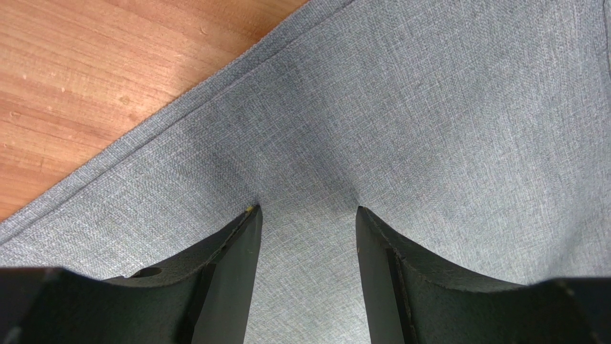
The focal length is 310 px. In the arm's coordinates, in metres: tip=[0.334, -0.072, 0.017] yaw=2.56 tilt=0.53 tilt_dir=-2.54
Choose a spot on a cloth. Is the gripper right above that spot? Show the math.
Cloth: at (416, 109)
Where the gripper would land: (305, 207)
Error right in the picture ≈ 0.053 m
Error up in the picture ≈ 0.048 m
Picture right, in the arm's axes = (cos(yaw), sin(yaw)) = (cos(2.56), sin(2.56)) = (-0.836, 0.549)
Picture up, in the arm's axes = (-sin(yaw), cos(yaw)) = (-0.549, -0.836)
Move = error right × picture right + error up × picture up = 0.053 × (-0.836, 0.549) + 0.048 × (-0.549, -0.836) = (-0.071, -0.011) m
Target = tip + move = (0.334, -0.072) + (-0.071, -0.011) = (0.263, -0.083) m
Length of the move = √((-0.071)² + (-0.011)²) = 0.072 m
Lined up (within 0.02 m)? 0.072 ≥ 0.02, so no
